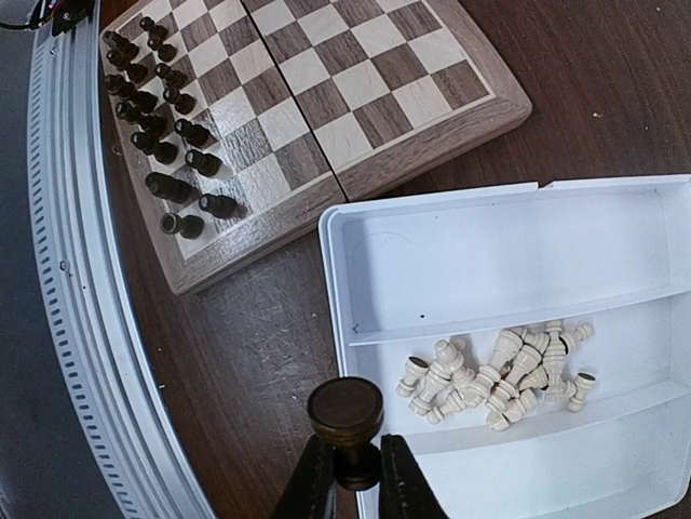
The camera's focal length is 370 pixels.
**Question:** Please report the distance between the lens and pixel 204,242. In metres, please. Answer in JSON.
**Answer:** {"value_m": 0.239}

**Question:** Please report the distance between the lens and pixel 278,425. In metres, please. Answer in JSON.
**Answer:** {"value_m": 0.256}

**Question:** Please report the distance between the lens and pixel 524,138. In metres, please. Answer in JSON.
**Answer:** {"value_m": 0.236}

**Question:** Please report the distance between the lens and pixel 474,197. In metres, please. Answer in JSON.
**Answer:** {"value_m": 0.203}

